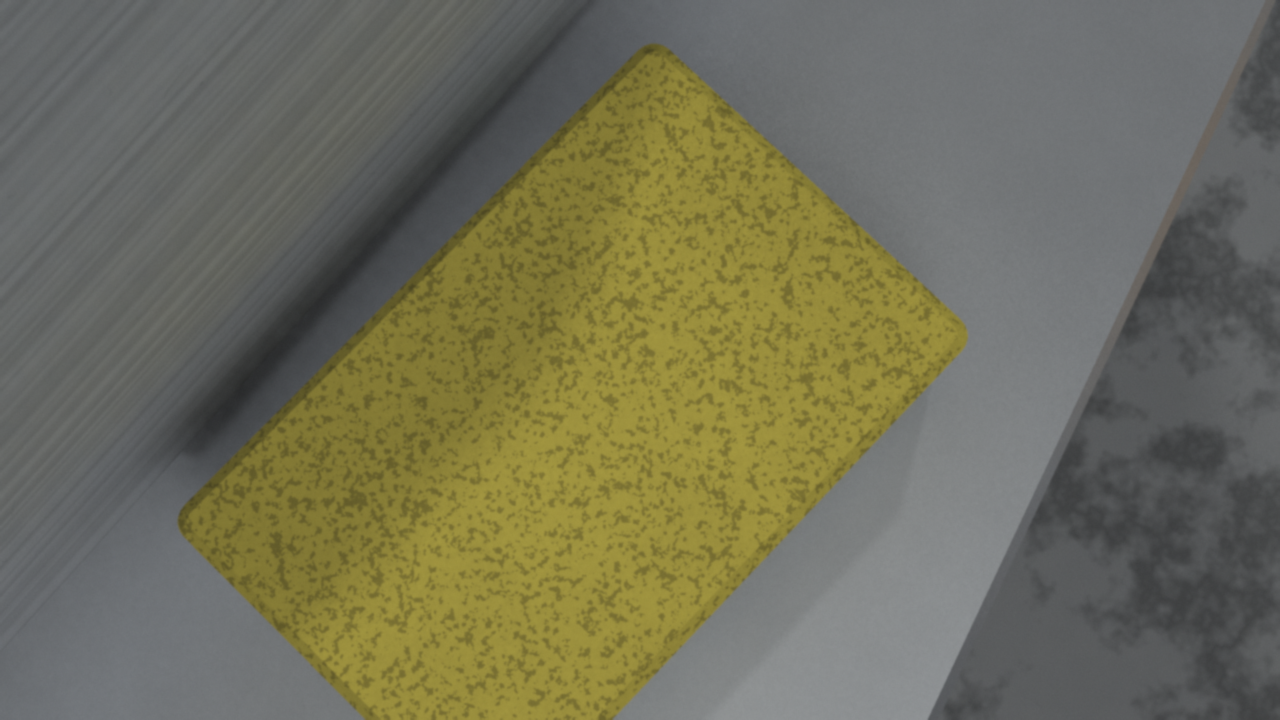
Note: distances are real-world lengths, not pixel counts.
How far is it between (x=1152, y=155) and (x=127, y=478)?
0.186 metres

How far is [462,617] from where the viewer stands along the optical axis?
10.62 inches

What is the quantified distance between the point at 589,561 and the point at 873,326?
0.189ft

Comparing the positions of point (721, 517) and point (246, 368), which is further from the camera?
point (246, 368)

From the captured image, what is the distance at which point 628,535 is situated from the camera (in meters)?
0.271

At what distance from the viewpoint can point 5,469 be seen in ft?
0.791

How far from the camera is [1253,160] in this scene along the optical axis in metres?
0.981

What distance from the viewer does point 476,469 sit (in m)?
0.273

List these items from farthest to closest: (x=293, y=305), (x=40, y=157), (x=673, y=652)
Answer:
(x=293, y=305)
(x=673, y=652)
(x=40, y=157)

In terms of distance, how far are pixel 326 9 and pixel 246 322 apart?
0.078 metres

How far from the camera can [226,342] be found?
0.283 meters

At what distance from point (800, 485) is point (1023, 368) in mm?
57

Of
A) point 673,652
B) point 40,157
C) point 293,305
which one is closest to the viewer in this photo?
point 40,157

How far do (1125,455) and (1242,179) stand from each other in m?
0.170

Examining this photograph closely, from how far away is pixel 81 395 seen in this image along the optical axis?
0.804 feet

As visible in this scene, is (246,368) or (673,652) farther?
(246,368)

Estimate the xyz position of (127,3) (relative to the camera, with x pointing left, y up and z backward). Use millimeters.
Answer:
(52, 36, -177)

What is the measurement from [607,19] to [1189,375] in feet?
2.364

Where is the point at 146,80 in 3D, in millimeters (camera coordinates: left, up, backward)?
(54, 31, -193)

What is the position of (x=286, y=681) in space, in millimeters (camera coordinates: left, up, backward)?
(60, -55, -300)

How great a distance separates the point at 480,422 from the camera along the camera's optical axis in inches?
10.79

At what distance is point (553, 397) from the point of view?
0.274 meters
